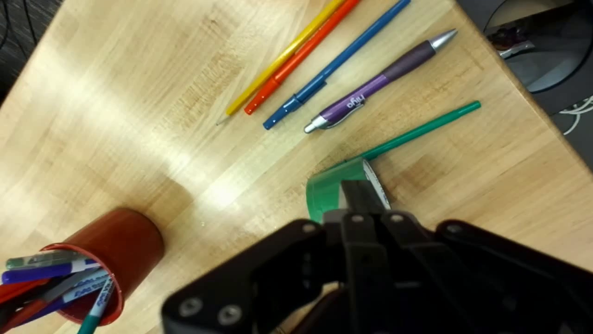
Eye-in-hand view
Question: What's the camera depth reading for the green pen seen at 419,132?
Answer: 281 mm

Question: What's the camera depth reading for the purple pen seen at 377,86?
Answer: 269 mm

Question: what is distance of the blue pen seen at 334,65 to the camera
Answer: 273 mm

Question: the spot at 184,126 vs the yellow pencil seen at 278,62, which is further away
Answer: the spot at 184,126

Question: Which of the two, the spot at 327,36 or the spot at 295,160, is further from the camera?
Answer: the spot at 295,160

